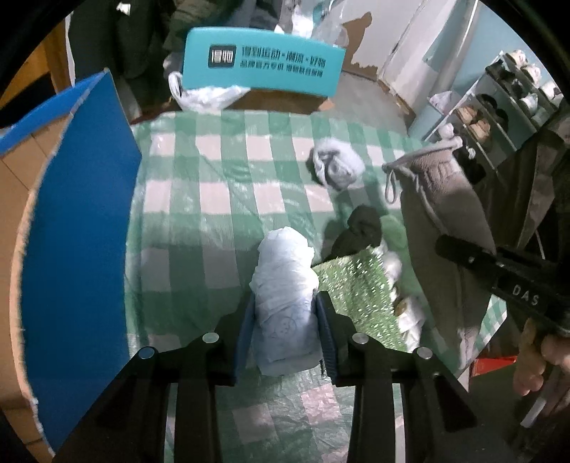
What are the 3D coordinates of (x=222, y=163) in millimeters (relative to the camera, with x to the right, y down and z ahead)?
(-65, -82, 216)

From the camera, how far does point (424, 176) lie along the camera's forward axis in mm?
140

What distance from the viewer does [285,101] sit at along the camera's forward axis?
435mm

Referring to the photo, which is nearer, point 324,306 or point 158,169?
point 324,306

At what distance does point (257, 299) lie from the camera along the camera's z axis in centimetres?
11.4

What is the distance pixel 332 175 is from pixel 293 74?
1.024 feet

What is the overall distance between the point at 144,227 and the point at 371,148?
1.023 ft

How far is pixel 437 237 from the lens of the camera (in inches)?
5.74

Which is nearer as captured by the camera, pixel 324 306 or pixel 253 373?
pixel 324 306

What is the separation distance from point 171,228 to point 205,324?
0.09 m

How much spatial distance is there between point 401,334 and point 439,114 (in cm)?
124.1

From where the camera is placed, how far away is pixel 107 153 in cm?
11.4

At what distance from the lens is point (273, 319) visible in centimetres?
10.5

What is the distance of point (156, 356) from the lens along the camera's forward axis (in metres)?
0.06

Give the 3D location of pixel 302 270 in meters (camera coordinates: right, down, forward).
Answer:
(0.011, 0.017, 0.125)

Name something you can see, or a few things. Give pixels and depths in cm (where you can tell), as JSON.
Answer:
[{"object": "black cloth", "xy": [360, 228], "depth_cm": 17.9}, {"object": "rolled white cloth", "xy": [283, 285], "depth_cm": 11.6}, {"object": "blue-lined cardboard box", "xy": [78, 232]}, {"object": "green-checked table", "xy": [214, 199], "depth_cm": 19.9}, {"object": "white plastic bag", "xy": [203, 96], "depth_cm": 33.5}, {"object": "teal box", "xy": [264, 66], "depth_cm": 33.3}]

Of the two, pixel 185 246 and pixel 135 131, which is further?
pixel 135 131

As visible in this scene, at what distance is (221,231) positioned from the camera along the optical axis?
191 millimetres
